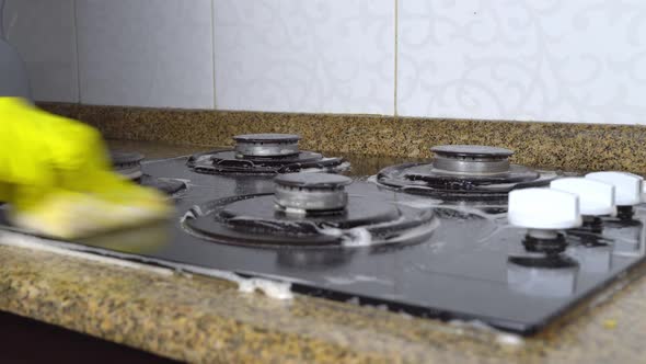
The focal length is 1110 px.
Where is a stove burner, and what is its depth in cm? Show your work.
Position in the image: (309, 217)
Edges: (186, 215), (431, 217)
Size in pixels = sqrt((431 - 186)^2 + (217 - 215)^2) = 245 px
Physical size: about 16.7 cm
Distance from the camera = focal length * physical size / size in pixels = 1110 * 16.7 / 245 = 75.7 cm
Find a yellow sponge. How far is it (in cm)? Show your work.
Position in the image: (89, 213)
Edges: (10, 218), (169, 207)
Size in pixels = sqrt((169 - 10)^2 + (218 - 207)^2) = 159 px
Physical size: about 10.9 cm
Distance from the camera = focal length * physical size / size in pixels = 1110 * 10.9 / 159 = 76.1 cm
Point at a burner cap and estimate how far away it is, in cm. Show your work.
Position in the image: (472, 159)
Edges: (435, 158), (508, 161)
Size in pixels = sqrt((508 - 435)^2 + (161 - 158)^2) = 73 px
Physical size: about 6.4 cm
Distance from the camera = focal length * physical size / size in pixels = 1110 * 6.4 / 73 = 97.3 cm
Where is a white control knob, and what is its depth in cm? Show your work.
Position in the image: (543, 209)
Edges: (508, 206), (580, 215)
Size in pixels = sqrt((580 - 508)^2 + (215 - 206)^2) = 73 px
Physical size: about 4.5 cm
Distance from the camera = focal length * physical size / size in pixels = 1110 * 4.5 / 73 = 68.4 cm
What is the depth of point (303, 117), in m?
1.306
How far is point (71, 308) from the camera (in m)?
0.667
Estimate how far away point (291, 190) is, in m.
0.765
